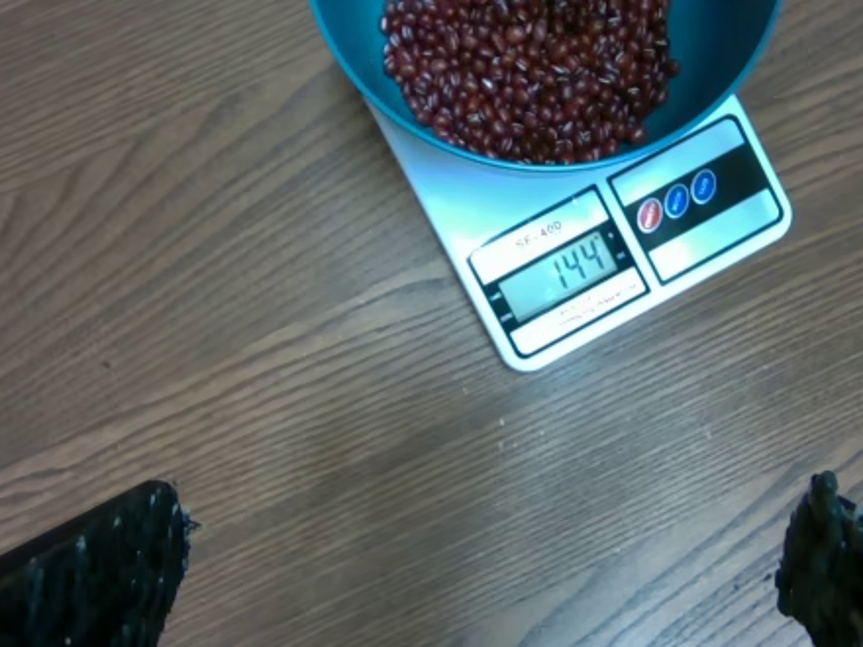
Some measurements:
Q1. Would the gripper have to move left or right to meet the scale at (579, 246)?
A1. Right

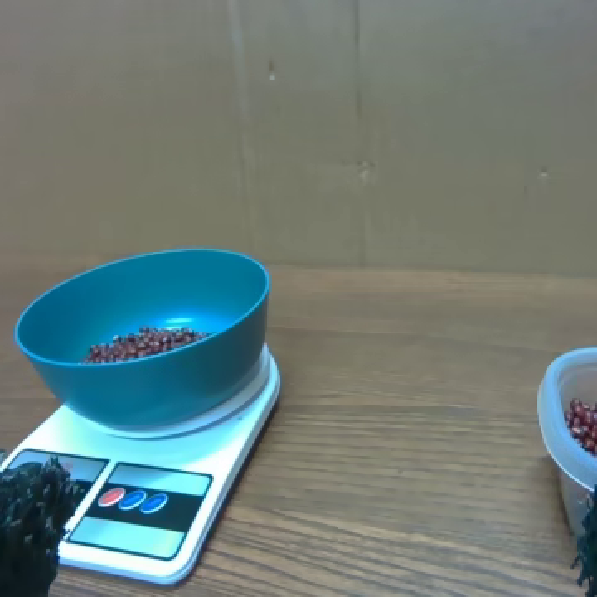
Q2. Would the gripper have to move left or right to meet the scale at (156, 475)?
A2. Left

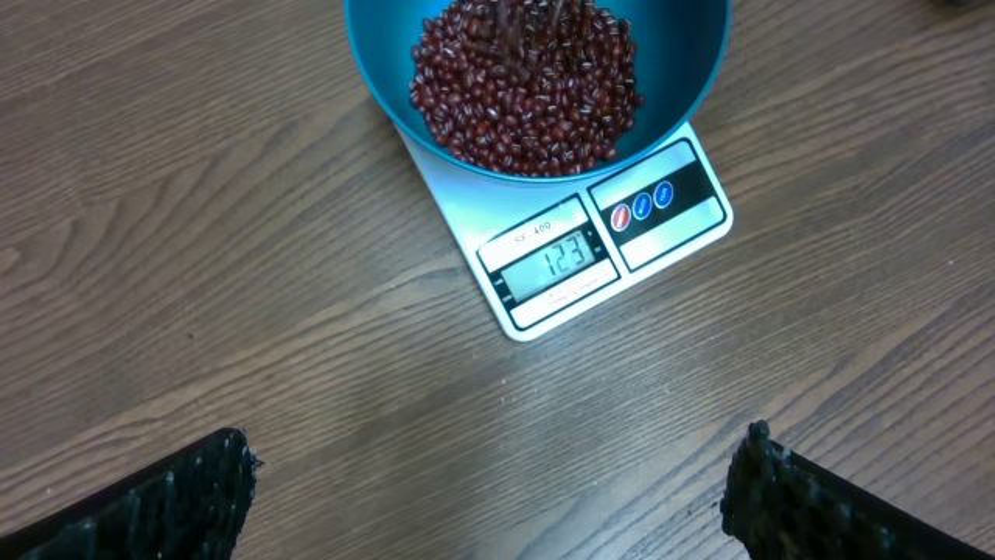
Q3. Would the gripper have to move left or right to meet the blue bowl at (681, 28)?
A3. Right

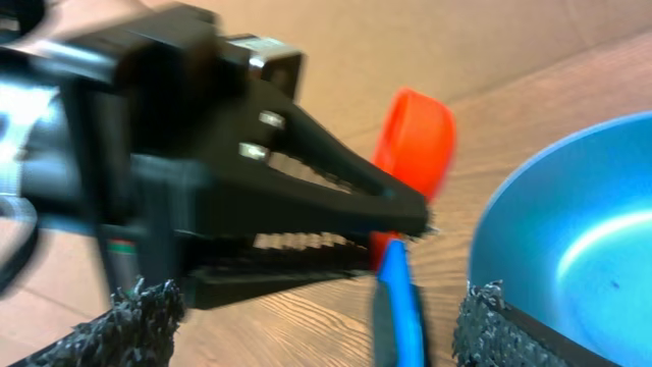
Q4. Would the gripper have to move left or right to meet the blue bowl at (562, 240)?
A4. Right

